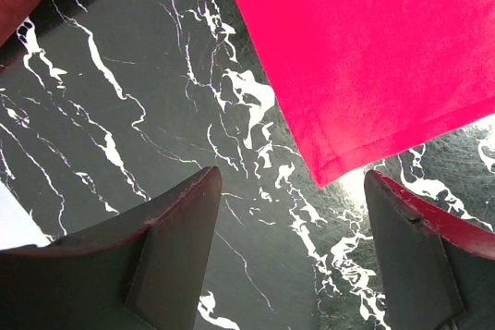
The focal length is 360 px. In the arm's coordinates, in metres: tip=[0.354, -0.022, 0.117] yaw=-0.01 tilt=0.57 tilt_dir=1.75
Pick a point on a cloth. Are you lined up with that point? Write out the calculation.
Cloth: pixel (401, 26)
Where the gripper would land: (312, 115)
Error right in the picture ≈ 0.053 m
Error up in the picture ≈ 0.061 m
Picture right, in the arm's axes = (cos(yaw), sin(yaw)) = (cos(-0.01), sin(-0.01)) = (1.000, -0.010)
Picture up, in the arm's axes = (-sin(yaw), cos(yaw)) = (0.010, 1.000)
Move = error right * picture right + error up * picture up = 0.053 * (1.000, -0.010) + 0.061 * (0.010, 1.000) = (0.054, 0.060) m
Target = tip + move = (0.354, -0.022) + (0.054, 0.060) = (0.408, 0.038) m
Distance to move = sqrt(0.054^2 + 0.060^2) = 0.081 m
Lined up (within 0.02 m)? 0.081 >= 0.02, so no
